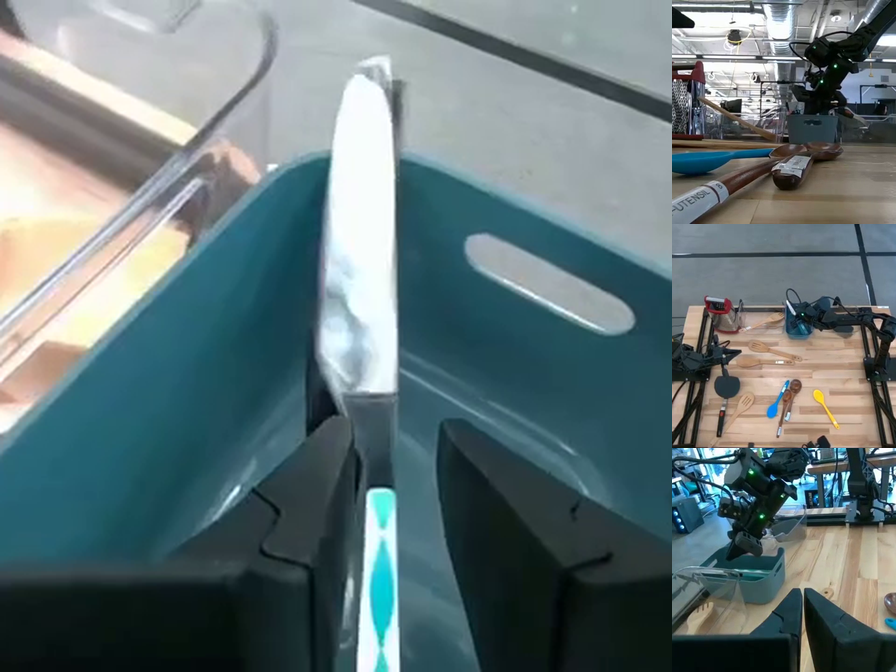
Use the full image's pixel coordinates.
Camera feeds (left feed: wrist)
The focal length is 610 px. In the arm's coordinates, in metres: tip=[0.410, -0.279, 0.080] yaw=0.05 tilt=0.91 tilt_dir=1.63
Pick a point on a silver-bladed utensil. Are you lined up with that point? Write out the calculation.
Silver-bladed utensil: at (359, 281)
Going straight down, the gripper lands at: (387, 501)
Gap right in the image ~ -0.006 m
Gap up in the image ~ 0.046 m
Image right, in the arm's axes = (cos(yaw), sin(yaw)) = (cos(0.05), sin(0.05)) = (0.999, 0.050)
Image up, in the arm's axes = (-sin(yaw), cos(yaw)) = (-0.050, 0.999)
Move = gap right * image right + gap up * image up = -0.006 * (0.999, 0.050) + 0.046 * (-0.050, 0.999) = (-0.008, 0.046) m
New position = tip + move = (0.410, -0.279) + (-0.008, 0.046) = (0.402, -0.233) m
Length of the move = sqrt((-0.008)**2 + 0.046**2) = 0.047 m
Lined up (within 0.02 m)? 0.047 >= 0.02, so no
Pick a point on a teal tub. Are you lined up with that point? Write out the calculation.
Teal tub: at (620, 373)
Going straight down, the gripper lands at: (387, 501)
Gap right in the image ~ 0.065 m
Gap up in the image ~ 0.036 m
Image right, in the arm's axes = (cos(yaw), sin(yaw)) = (cos(0.05), sin(0.05)) = (0.999, 0.050)
Image up, in the arm's axes = (-sin(yaw), cos(yaw)) = (-0.050, 0.999)
Move = gap right * image right + gap up * image up = 0.065 * (0.999, 0.050) + 0.036 * (-0.050, 0.999) = (0.063, 0.039) m
New position = tip + move = (0.410, -0.279) + (0.063, 0.039) = (0.473, -0.240) m
Length of the move = sqrt(0.063**2 + 0.039**2) = 0.074 m
Lined up (within 0.02 m)? 0.074 >= 0.02, so no
